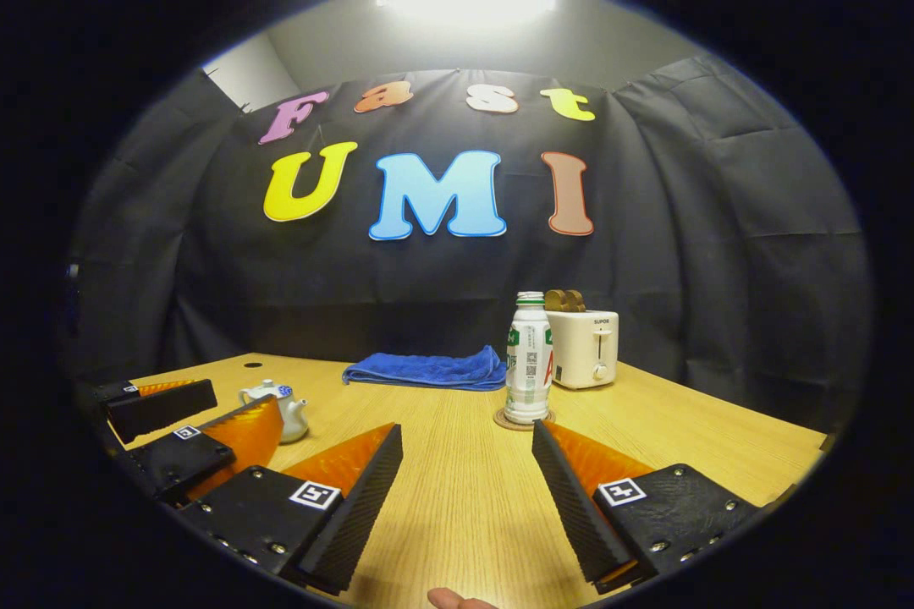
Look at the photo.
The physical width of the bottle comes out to 2.3 inches.
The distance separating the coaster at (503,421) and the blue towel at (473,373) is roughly 7.4 inches.
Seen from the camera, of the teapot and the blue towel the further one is the blue towel.
